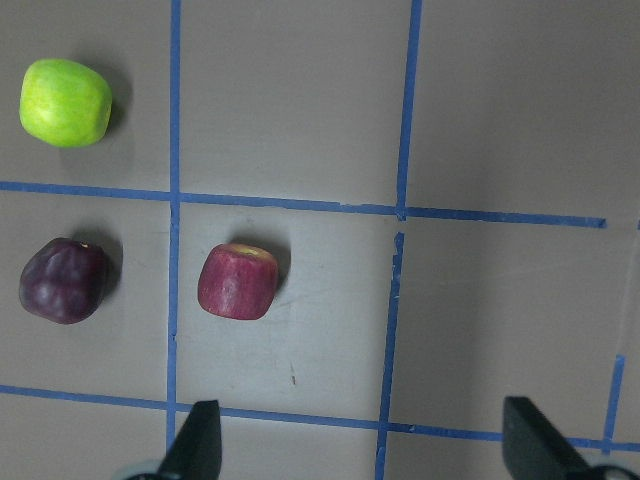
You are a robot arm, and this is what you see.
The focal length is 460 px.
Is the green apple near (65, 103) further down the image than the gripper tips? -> no
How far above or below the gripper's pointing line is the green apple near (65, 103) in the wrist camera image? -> up 15 cm
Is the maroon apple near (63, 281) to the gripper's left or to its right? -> left
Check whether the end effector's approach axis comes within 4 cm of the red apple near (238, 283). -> no
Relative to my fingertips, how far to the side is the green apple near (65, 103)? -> left 25 cm
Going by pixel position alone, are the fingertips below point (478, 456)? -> no
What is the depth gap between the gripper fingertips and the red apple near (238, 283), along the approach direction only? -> approximately 27 cm
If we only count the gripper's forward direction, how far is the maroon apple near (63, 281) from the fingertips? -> approximately 29 cm
